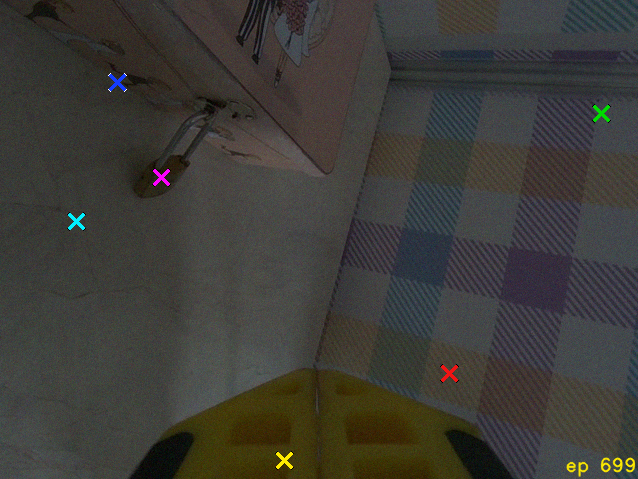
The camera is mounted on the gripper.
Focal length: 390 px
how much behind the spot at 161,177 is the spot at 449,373 My estimate is 0.380 meters.
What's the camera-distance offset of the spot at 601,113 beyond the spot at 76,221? Estimated 0.408 meters.
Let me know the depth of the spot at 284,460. The camera is 0.057 meters from the spot at 284,460.
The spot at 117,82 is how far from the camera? Its depth is about 0.224 meters.
